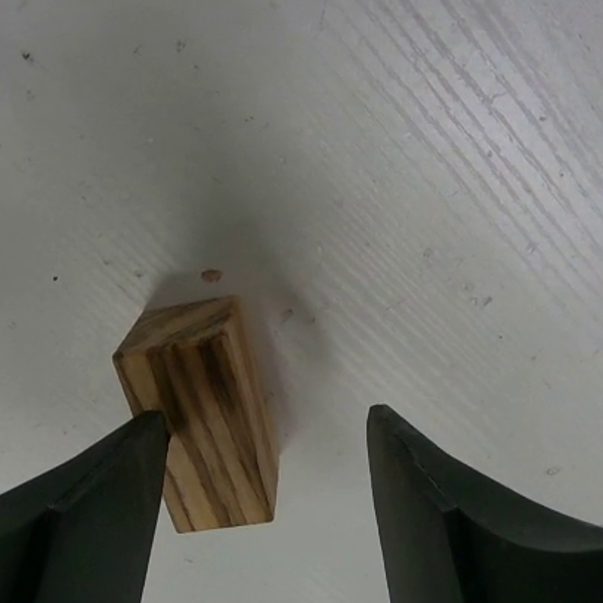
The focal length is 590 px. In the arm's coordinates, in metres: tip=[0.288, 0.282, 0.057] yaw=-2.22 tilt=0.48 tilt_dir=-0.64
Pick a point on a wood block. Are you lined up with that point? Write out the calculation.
Wood block: at (184, 361)
Where the gripper would land: (269, 372)
Gap right in the picture ≈ -0.020 m
Gap up in the picture ≈ 0.016 m
Picture right, in the arm's axes = (cos(yaw), sin(yaw)) = (cos(-2.22), sin(-2.22)) = (-0.605, -0.797)
Picture up, in the arm's axes = (-sin(yaw), cos(yaw)) = (0.797, -0.605)
Move = gap right × picture right + gap up × picture up = -0.020 × (-0.605, -0.797) + 0.016 × (0.797, -0.605) = (0.025, 0.006) m
Goal = tip + move = (0.288, 0.282) + (0.025, 0.006) = (0.313, 0.288) m
Distance to move = √(0.025² + 0.006²) = 0.026 m
Lined up (within 0.02 m)? 0.026 ≥ 0.02, so no
